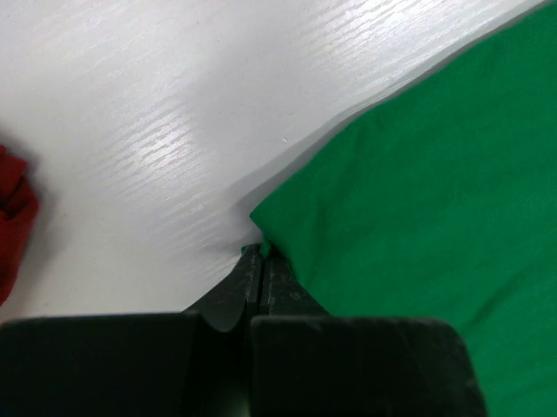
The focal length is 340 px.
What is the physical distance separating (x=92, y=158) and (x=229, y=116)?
0.056m

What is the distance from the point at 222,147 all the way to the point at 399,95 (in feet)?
0.235

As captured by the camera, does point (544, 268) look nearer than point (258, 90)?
No

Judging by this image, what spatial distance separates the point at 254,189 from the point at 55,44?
0.086 m

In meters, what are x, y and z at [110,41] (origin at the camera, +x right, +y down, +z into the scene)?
(-0.059, -0.059, 0.116)

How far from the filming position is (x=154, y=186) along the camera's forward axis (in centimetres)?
13.8

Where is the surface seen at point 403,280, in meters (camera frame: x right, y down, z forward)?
(0.058, 0.032, 0.162)

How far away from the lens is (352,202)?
0.145m

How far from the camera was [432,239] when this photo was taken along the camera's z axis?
15.4 cm

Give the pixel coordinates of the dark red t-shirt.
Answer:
(14, 217)

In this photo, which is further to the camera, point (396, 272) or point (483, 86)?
point (396, 272)

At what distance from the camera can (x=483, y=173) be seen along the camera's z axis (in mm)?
145

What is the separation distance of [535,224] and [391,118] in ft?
0.289

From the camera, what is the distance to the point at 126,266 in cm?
15.1

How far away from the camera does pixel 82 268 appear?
0.149 m

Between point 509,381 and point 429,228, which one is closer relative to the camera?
point 429,228

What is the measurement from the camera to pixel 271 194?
14.1cm

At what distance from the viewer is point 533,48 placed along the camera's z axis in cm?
12.7
